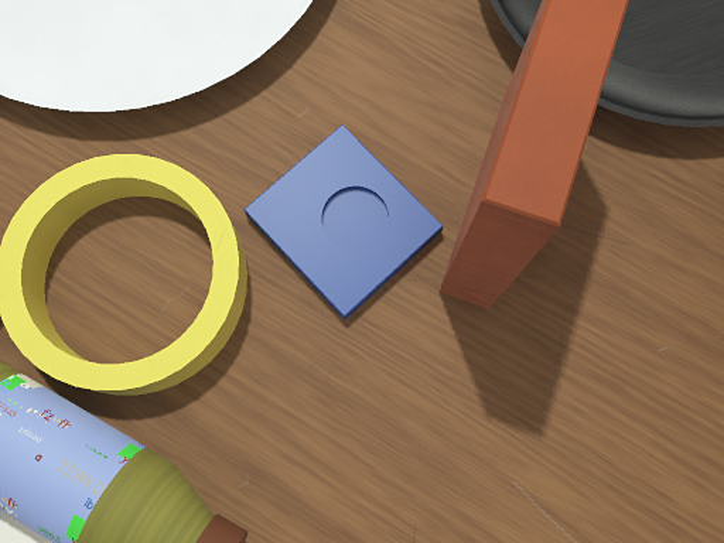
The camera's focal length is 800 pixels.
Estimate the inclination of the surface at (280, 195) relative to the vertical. about 90 deg
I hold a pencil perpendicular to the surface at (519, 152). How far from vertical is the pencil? about 0 deg
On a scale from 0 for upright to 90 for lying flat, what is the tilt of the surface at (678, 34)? about 90 deg
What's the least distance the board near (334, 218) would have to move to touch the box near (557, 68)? about 0.3 inches
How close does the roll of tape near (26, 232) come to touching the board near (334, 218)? about 0.3 inches
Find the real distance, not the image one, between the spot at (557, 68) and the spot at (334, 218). about 5.4 inches
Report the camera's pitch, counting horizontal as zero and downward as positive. about 77 deg
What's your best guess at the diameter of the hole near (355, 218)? about 1.1 inches
